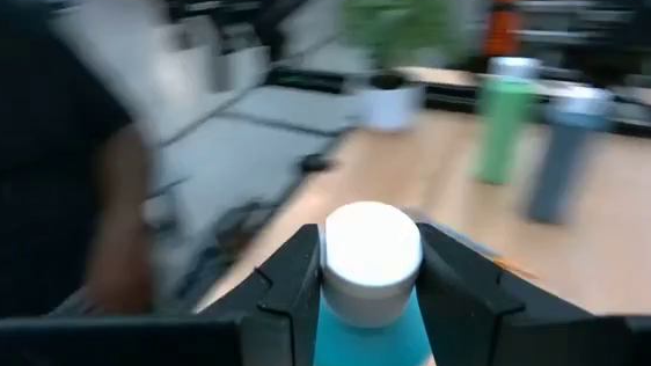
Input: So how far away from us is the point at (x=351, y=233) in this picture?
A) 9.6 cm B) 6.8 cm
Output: A
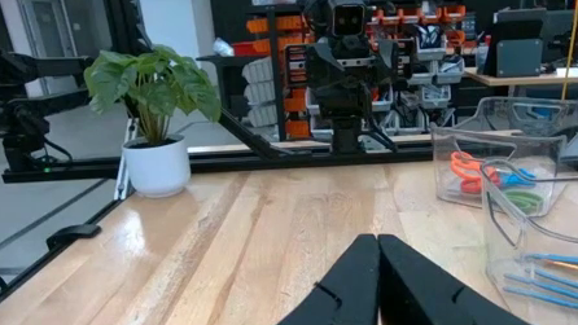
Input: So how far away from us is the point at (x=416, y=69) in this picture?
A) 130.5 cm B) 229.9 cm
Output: B
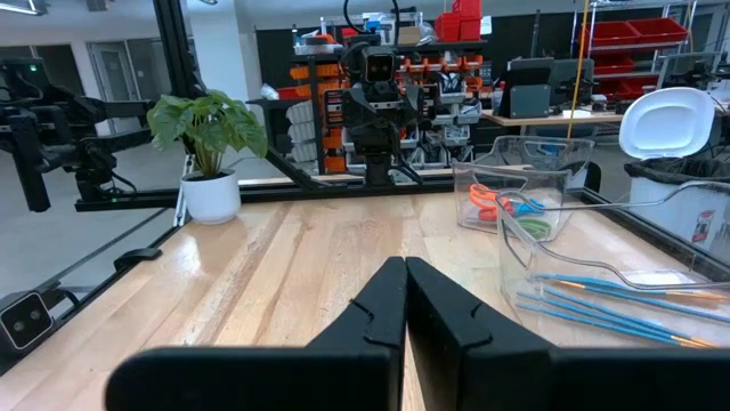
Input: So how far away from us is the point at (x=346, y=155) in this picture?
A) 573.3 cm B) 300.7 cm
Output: B
